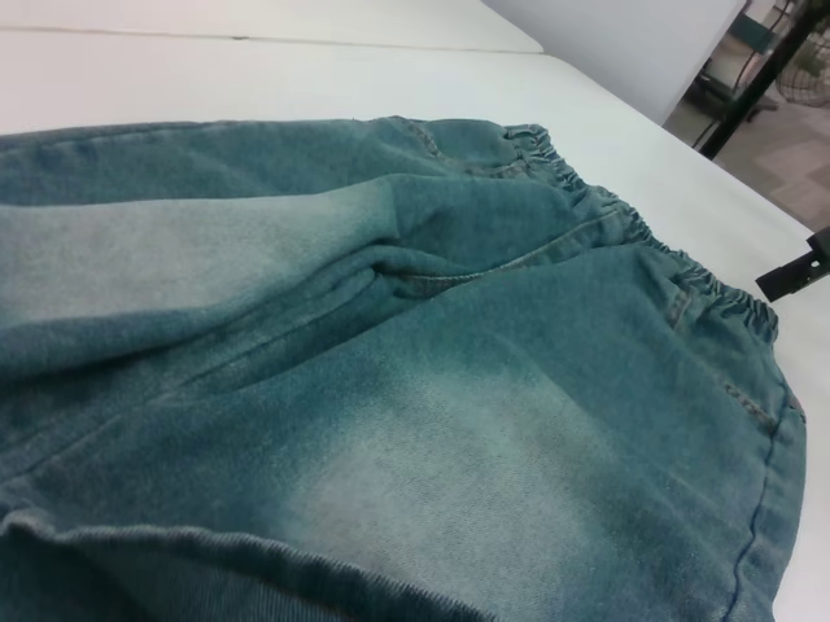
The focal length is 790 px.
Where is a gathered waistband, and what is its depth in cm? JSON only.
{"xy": [610, 207], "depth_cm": 51.1}
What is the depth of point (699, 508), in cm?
34.5
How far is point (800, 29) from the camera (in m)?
1.523
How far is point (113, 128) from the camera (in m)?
0.381
